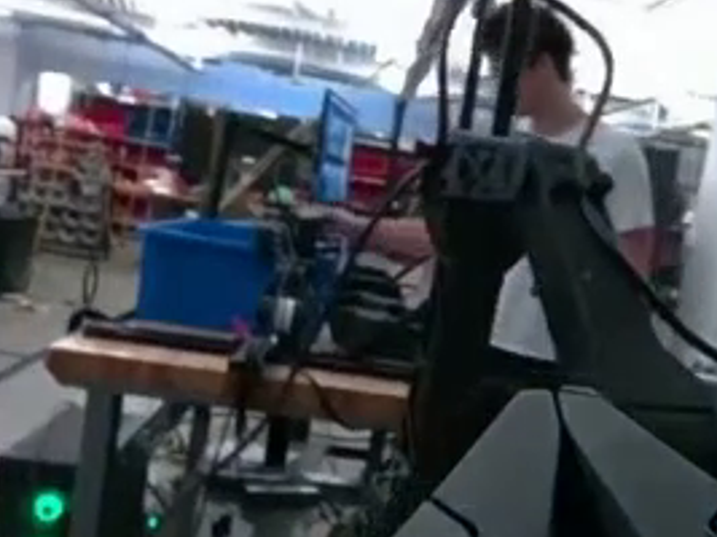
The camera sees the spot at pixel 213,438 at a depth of 3.05 m.
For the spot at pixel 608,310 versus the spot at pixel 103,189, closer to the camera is the spot at pixel 608,310.
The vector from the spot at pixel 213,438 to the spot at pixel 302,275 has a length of 1.45 m.
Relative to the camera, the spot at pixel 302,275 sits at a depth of 1.77 m.
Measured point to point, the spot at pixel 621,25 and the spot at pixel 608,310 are 4.50 m apart.
